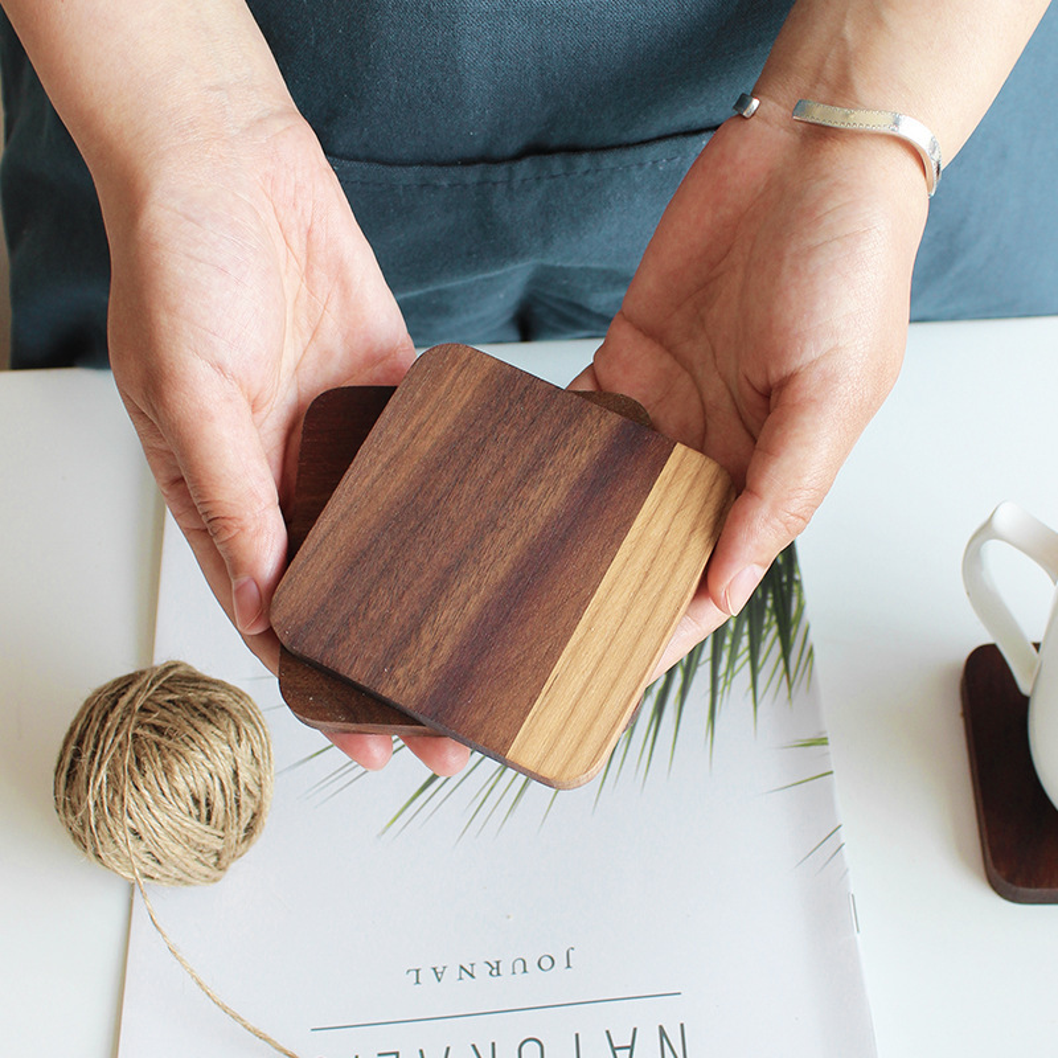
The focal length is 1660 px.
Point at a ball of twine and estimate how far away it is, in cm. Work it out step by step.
Location: (165, 775)
Opposite edges: (110, 868), (221, 683)
Size in pixels = √((221 - 110)² + (868 - 683)²) = 216 px
Real size ≈ 6.0 cm
Depth = focal length × real size / size in pixels = 1660 × 6.0 / 216 = 46.1 cm
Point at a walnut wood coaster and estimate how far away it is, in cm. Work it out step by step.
Location: (503, 564)
Opposite edges: (273, 611), (725, 512)
Size in pixels = √((725 - 273)² + (611 - 512)²) = 463 px
Real size ≈ 12.2 cm
Depth = focal length × real size / size in pixels = 1660 × 12.2 / 463 = 43.7 cm
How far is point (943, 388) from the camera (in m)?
0.565
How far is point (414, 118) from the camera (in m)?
0.513
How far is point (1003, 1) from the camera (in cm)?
48.0
